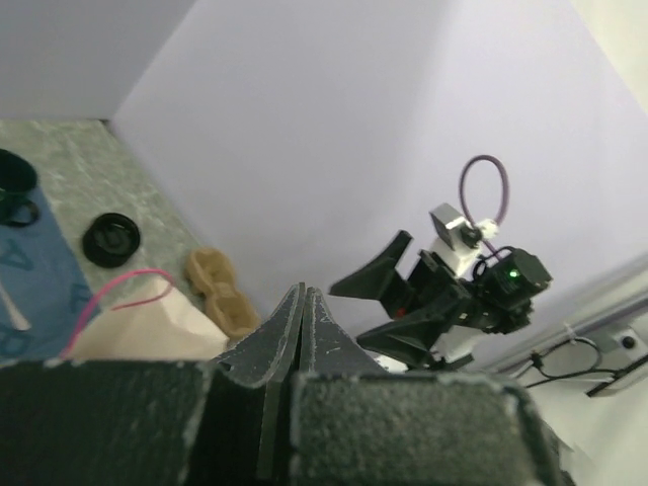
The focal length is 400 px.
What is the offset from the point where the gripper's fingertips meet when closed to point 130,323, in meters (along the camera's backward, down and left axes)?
(-0.338, 0.079, 0.232)

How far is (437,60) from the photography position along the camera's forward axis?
73.0 centimetres

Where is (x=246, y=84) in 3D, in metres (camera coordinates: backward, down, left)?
(-0.852, -0.348, 0.164)

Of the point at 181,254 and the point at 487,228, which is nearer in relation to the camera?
the point at 487,228

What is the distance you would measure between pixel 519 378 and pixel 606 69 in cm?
61.5

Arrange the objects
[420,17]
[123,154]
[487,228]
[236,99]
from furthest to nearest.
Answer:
[123,154] > [236,99] > [420,17] > [487,228]

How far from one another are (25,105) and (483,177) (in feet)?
2.968

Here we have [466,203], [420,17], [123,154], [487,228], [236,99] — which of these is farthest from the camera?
[123,154]

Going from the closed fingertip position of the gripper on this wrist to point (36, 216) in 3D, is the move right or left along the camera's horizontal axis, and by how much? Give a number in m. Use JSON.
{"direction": "left", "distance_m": 0.444}

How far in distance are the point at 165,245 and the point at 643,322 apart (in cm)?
99.0

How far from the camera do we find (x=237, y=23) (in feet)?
2.686

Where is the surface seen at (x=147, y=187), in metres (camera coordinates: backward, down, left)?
(-0.941, -0.138, 0.418)

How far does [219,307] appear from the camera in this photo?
81.5 cm

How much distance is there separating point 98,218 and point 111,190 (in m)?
0.171

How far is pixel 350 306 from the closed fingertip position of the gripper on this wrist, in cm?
80.0

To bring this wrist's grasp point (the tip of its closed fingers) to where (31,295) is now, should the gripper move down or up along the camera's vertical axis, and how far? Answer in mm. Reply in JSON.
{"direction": "down", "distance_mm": 58}

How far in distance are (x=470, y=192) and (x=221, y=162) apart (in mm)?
556

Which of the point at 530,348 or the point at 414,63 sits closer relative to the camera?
the point at 414,63

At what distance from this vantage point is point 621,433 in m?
0.933

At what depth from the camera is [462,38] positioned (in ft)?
2.325

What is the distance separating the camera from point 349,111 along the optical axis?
804 mm

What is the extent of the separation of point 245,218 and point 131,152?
1.129 ft

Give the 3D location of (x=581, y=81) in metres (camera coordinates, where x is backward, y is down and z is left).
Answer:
(-0.678, -0.284, -0.448)

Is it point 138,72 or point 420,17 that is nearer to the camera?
point 420,17

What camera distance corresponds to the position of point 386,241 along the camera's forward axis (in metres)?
0.863

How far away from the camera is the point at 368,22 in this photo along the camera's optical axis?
2.445 feet

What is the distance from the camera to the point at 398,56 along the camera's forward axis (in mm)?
747
